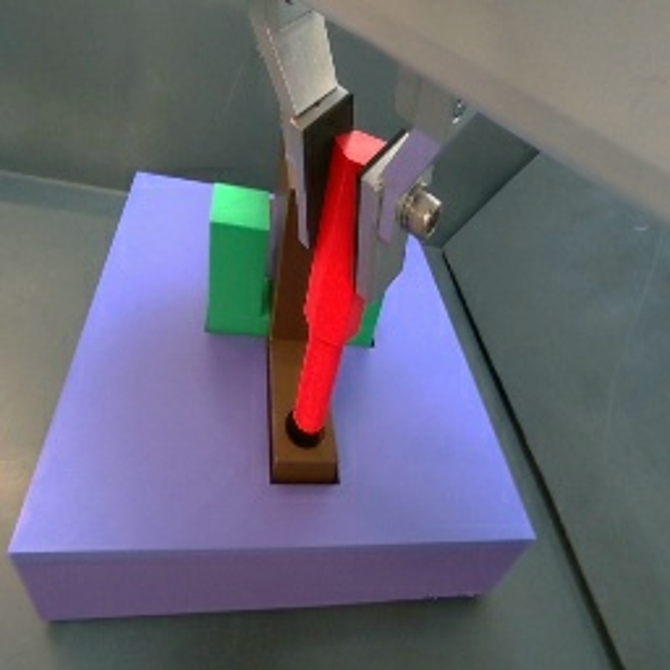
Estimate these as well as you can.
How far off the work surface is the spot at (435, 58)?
Around 204 mm
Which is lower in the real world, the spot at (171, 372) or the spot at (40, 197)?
The spot at (40, 197)
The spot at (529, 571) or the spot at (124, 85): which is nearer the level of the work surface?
The spot at (529, 571)
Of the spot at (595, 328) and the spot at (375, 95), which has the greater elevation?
The spot at (375, 95)
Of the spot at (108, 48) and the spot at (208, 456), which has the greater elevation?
The spot at (108, 48)
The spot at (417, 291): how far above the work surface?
Around 53 mm
